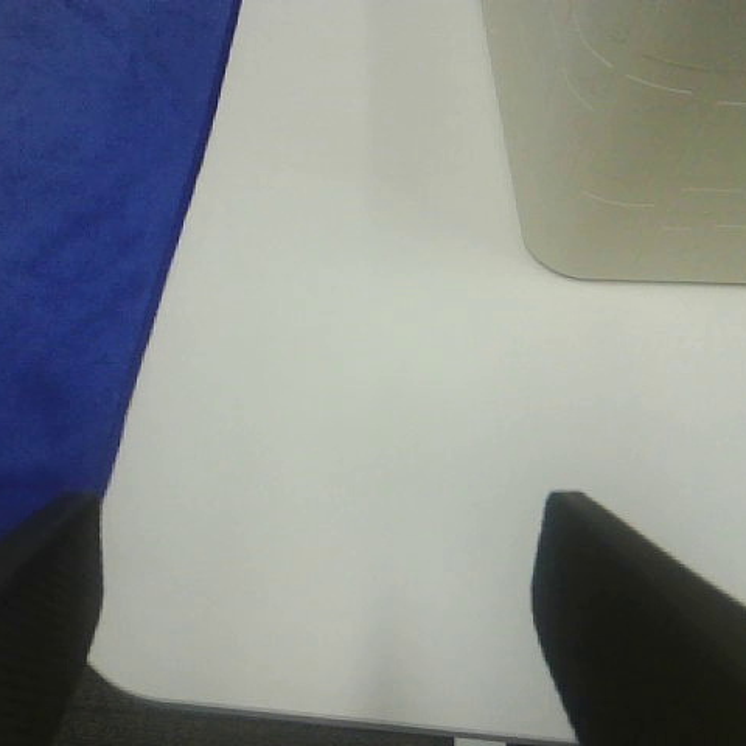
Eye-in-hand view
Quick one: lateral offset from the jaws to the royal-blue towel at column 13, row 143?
17.1cm left.
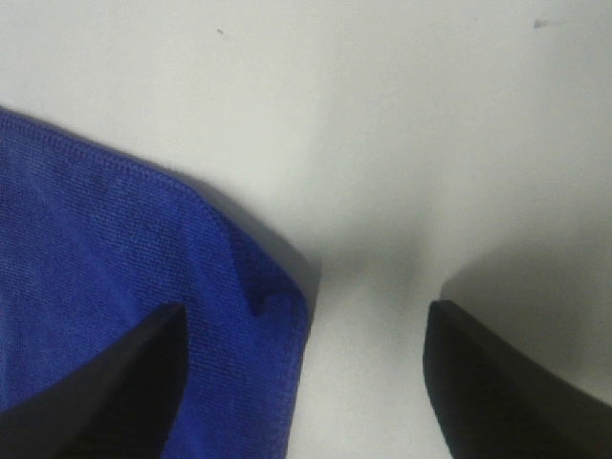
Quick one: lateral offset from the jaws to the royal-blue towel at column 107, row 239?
6.5cm left.
